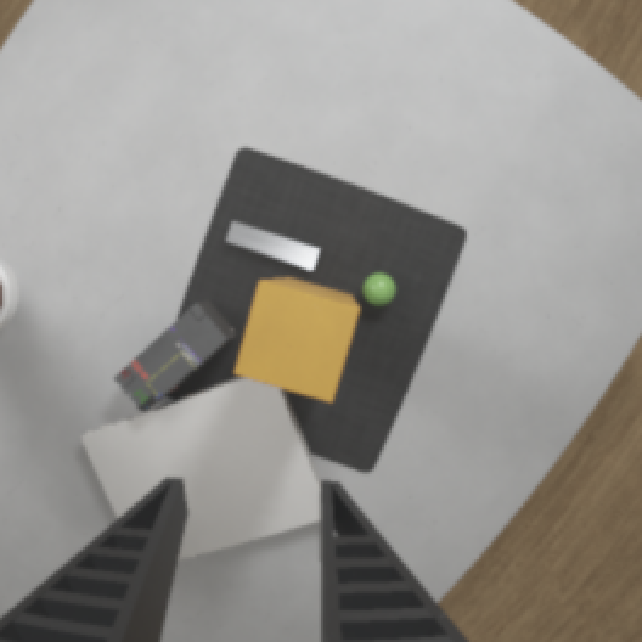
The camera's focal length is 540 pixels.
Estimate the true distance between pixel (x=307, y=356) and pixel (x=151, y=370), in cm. 23.5 centimeters
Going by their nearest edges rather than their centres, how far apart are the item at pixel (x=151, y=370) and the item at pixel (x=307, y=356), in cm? 3.8 centimeters
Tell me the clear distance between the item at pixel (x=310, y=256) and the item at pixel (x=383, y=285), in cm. 5.3 centimeters
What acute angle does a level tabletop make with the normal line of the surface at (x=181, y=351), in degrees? 90 deg
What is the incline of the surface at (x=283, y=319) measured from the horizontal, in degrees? 0 deg
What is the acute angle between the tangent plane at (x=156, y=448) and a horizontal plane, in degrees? 0 deg
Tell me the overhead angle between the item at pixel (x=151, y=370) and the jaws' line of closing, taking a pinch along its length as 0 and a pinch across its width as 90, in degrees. 40 deg
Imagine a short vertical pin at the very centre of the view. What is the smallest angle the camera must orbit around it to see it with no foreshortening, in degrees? 85 deg
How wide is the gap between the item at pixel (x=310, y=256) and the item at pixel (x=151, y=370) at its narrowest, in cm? 6.3 centimeters
